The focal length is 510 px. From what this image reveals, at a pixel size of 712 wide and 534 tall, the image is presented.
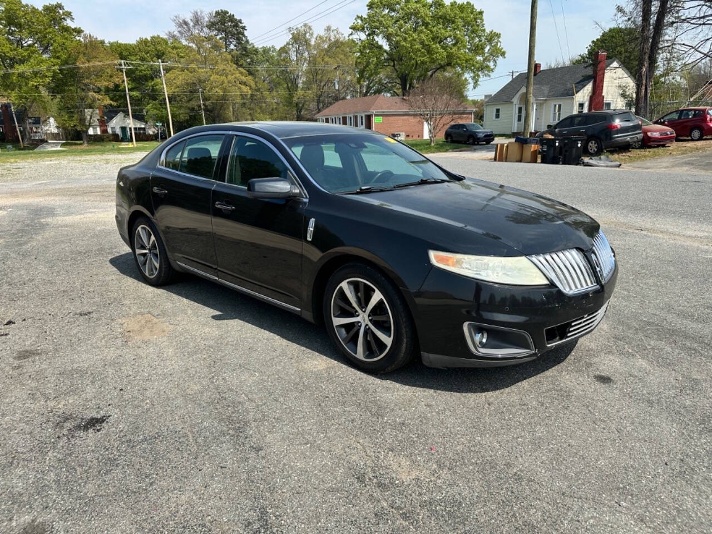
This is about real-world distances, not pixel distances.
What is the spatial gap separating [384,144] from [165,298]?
2.61 metres

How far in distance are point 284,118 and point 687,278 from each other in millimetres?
78296

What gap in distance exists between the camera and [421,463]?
8.41ft

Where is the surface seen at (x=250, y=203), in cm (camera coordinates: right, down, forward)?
(-84, -50, 406)

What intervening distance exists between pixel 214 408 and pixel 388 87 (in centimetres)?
7414

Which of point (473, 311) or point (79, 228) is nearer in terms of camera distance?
point (473, 311)

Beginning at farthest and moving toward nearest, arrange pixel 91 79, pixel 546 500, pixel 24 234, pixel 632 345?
pixel 91 79
pixel 24 234
pixel 632 345
pixel 546 500

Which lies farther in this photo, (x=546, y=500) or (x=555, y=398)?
(x=555, y=398)

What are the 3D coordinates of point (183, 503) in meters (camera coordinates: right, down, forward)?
(-0.78, 1.07, 2.33)

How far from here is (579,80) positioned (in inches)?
1783

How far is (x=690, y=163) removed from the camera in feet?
58.0

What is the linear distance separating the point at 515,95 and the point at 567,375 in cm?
4971

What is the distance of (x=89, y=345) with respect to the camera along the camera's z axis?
4.04 meters

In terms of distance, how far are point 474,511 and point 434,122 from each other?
40.2 m

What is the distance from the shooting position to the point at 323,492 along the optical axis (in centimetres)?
238

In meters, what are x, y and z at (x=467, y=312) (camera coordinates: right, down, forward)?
(0.64, 0.26, 2.94)

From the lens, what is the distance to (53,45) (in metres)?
59.1

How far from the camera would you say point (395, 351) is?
326 centimetres

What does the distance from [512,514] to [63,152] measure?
180 ft

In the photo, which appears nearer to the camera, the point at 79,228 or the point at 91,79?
the point at 79,228

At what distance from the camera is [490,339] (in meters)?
3.01

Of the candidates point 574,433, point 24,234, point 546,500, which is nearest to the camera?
point 546,500

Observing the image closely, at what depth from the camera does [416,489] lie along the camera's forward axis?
7.85 feet
